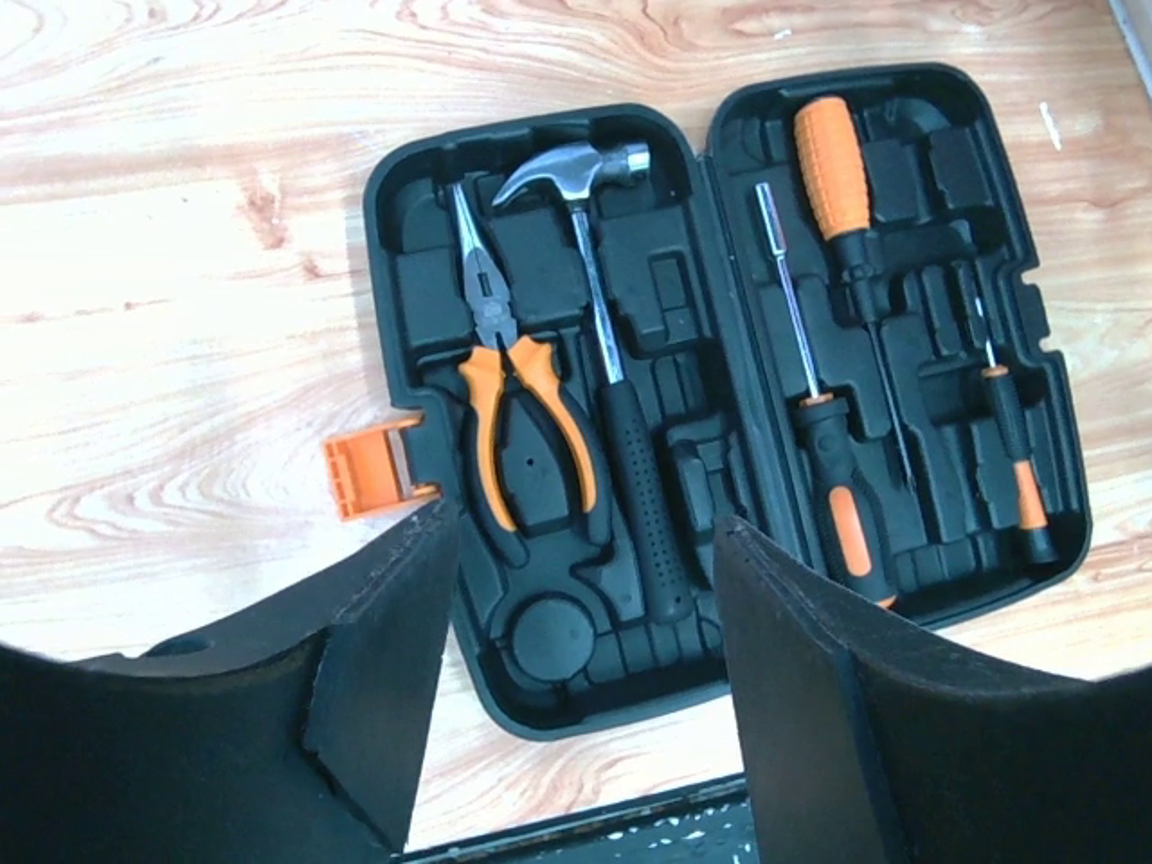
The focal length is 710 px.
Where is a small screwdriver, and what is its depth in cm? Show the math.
Location: (1001, 387)
Endpoints: (977, 297), (1044, 562)
Span in the image = √((1044 − 977)² + (562 − 297)²) = 273 px
True span ≈ 12.9 cm
Distance from the camera = focal length × true span ÷ span in the image = 710 × 12.9 ÷ 273 = 33.5 cm
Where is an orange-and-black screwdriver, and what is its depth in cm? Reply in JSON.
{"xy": [825, 134], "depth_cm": 31.8}
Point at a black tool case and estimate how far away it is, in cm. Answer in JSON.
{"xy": [566, 652], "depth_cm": 29.8}
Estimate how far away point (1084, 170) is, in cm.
37.5
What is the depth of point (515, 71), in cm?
32.7
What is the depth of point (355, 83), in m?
0.31
